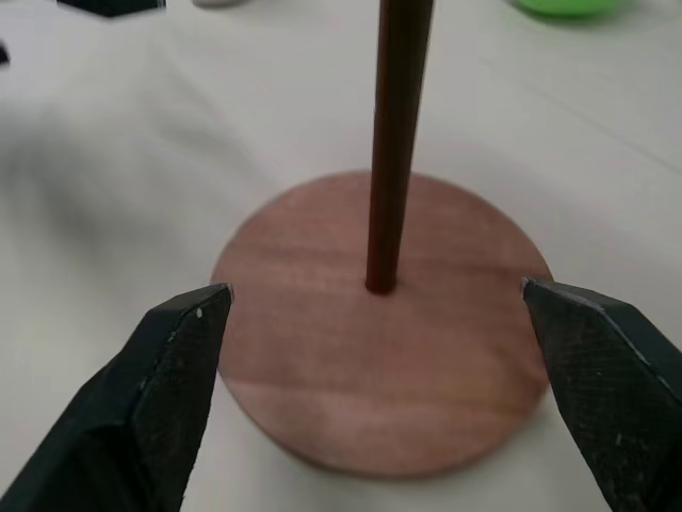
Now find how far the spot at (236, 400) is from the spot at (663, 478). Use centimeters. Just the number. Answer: 12.5
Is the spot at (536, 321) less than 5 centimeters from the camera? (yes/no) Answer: no
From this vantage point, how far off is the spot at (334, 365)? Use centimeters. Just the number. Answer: 15.8
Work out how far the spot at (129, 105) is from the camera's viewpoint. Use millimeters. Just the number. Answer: 298
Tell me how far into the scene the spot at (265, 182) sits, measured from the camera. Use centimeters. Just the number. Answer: 23.9
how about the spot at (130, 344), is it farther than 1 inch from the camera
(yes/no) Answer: yes
